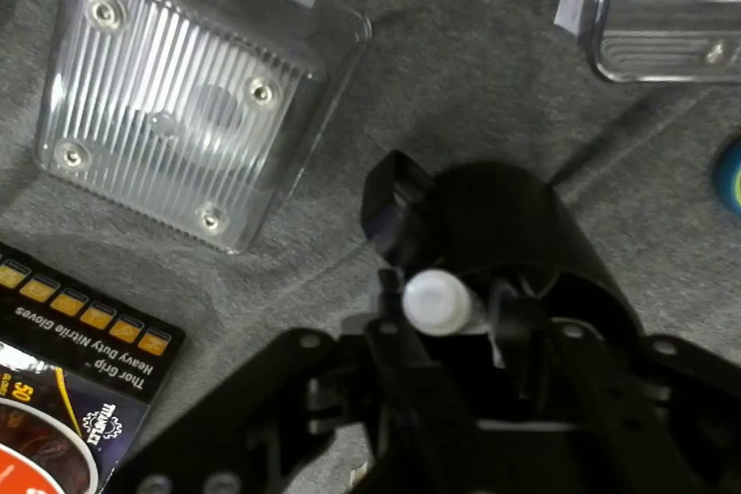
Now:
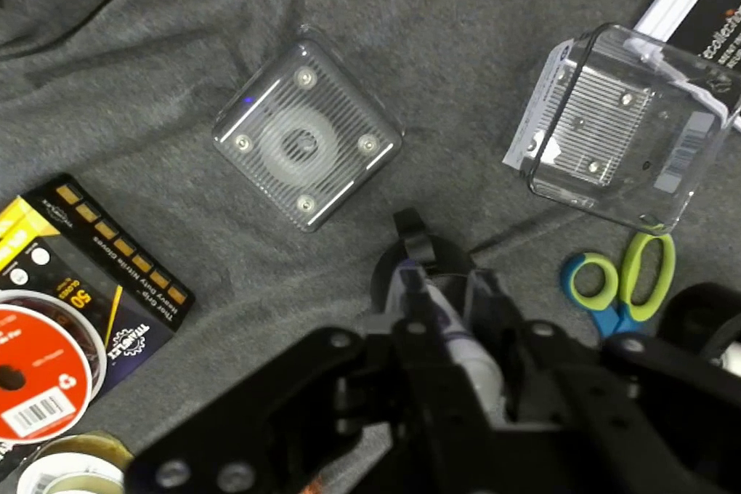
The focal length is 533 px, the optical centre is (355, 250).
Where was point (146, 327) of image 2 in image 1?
[111, 406]
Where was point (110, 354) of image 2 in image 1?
[89, 441]
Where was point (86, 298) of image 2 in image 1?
[28, 389]
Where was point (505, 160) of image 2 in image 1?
[557, 19]
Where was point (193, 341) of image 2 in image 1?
[210, 381]
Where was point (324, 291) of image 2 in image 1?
[341, 291]
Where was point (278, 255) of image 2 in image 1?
[263, 260]
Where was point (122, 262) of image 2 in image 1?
[63, 329]
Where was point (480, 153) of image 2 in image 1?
[511, 21]
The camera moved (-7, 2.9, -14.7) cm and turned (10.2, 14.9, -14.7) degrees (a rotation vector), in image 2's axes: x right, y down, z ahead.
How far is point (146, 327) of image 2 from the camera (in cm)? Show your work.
In image 1: (111, 406)
Lens distortion: small
Corrected for the turn = (111, 406) rotated by (-10.2, -14.9, 14.7) degrees = (-167, 450)
Parallax in x = -167 - 146 = -313 px
Pixels from centre = -167 - 355 = -522 px
Depth = (focal length · move right - pixels from centre · move ahead) / parallax = (533 · (-7) - (-522) · (-14.7)) / (-313) = (-3731 - 7673.4) / (-313) = -11404.4 / (-313) = 36.4 cm
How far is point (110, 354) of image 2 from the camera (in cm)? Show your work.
In image 1: (89, 441)
Lens distortion: small
Corrected for the turn = (89, 441) rotated by (-10.2, -14.9, 14.7) degrees = (-220, 492)
Parallax in x = -220 - 110 = -330 px
Pixels from centre = -220 - 355 = -575 px
Depth = (focal length · move right - pixels from centre · move ahead) / parallax = (533 · (-7) - (-575) · (-14.7)) / (-330) = (-3731 - 8452.5) / (-330) = -12183.5 / (-330) = 36.9 cm
